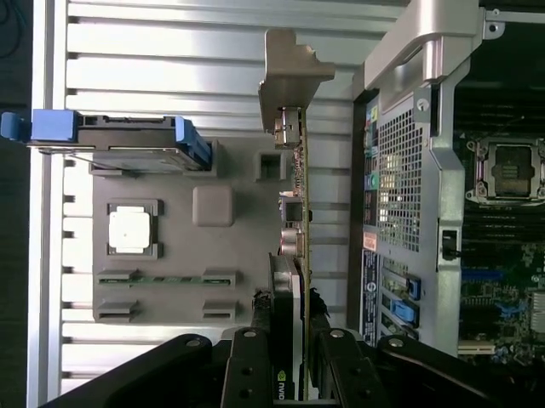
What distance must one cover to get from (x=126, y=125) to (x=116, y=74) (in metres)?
0.196

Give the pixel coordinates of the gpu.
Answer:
(298, 230)

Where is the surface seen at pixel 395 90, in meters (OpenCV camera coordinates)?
(0.107, -0.102, 0.290)

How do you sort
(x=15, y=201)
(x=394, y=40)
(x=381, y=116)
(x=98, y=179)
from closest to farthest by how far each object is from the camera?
(x=394, y=40) < (x=381, y=116) < (x=98, y=179) < (x=15, y=201)

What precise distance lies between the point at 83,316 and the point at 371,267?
0.327 metres

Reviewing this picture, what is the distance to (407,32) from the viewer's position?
236 millimetres

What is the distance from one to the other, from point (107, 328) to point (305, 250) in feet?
1.079

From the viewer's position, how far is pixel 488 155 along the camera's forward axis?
0.368 m

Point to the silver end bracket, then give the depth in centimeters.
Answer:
[289,71], 12.2 centimeters

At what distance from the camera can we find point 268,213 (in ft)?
1.233

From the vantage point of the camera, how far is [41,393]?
376mm

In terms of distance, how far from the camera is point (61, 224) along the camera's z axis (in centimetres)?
37.2

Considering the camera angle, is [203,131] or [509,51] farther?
[203,131]

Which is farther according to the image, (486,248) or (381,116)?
(486,248)

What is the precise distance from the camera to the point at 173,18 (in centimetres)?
37.5

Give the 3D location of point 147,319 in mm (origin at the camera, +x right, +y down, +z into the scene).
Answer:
(-138, 124, 370)

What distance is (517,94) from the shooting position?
37.0 centimetres

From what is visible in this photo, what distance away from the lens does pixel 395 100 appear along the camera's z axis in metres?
0.290

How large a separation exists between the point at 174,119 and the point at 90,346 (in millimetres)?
302
